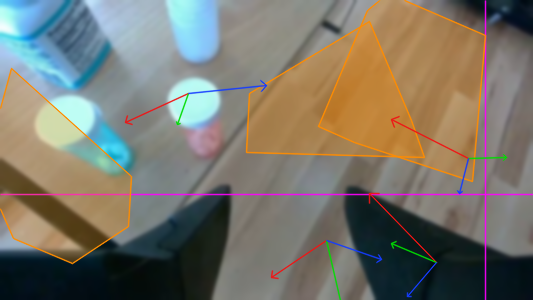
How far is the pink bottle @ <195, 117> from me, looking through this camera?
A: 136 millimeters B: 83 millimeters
A
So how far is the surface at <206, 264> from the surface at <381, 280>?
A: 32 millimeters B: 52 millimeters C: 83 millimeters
B
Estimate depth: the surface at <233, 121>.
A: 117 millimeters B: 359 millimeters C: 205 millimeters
C
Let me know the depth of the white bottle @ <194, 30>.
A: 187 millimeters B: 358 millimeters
A
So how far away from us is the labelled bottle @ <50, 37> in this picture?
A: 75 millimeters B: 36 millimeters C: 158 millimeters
C
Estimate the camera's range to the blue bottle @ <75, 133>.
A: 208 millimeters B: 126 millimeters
B
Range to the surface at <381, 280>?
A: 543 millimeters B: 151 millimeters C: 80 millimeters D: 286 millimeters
C
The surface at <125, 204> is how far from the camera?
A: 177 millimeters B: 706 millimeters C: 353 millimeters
A
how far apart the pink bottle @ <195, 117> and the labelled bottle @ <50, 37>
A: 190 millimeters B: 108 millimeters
B
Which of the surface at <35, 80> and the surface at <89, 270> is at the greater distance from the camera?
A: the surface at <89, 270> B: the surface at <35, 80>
B
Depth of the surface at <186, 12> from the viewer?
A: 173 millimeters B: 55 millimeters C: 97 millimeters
A
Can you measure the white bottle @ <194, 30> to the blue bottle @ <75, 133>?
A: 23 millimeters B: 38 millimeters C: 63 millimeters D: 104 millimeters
D
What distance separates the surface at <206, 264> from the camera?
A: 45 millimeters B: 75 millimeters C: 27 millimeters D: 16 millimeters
B
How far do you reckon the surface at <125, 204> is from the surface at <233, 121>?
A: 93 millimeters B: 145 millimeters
A
